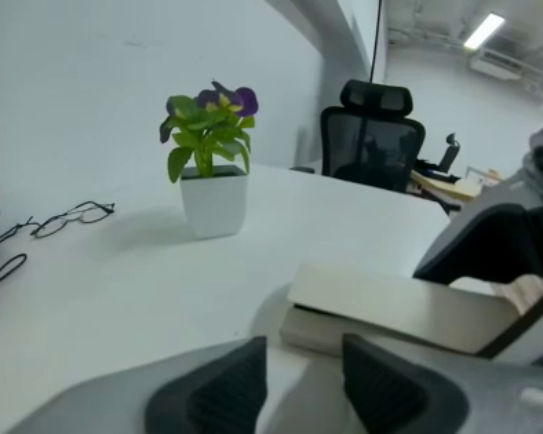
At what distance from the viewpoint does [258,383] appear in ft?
0.265

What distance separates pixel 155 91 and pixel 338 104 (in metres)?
1.433

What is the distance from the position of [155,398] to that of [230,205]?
0.177m

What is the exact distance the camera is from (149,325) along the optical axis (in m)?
0.117

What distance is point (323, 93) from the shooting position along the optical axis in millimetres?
1129

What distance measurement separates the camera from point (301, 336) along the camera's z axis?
0.103 meters

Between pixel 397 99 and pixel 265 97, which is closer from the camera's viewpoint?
pixel 265 97

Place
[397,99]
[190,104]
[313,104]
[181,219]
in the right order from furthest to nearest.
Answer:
[313,104] > [397,99] > [181,219] > [190,104]

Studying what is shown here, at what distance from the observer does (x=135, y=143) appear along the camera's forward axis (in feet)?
1.220

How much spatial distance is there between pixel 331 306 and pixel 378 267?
0.105m

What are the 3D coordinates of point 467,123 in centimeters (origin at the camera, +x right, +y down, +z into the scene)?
(334.8, -175.2, 257.4)

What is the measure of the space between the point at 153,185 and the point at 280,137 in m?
0.607

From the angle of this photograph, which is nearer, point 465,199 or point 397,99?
point 465,199

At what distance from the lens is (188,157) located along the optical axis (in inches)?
6.96

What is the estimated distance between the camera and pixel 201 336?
114 mm

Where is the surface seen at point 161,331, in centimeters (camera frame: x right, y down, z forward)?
(-7.2, 7.1, 11.5)

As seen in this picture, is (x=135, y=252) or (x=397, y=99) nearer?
(x=135, y=252)

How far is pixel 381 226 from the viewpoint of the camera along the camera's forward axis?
0.262 metres

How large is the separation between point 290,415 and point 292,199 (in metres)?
0.298

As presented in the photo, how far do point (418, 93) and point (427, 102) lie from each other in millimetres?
252

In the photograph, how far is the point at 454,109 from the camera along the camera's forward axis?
2661 millimetres

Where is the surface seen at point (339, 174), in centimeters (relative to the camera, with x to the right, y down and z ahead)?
(31.8, -20.6, 94.2)

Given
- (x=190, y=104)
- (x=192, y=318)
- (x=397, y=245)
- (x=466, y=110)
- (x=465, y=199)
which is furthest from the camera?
(x=466, y=110)
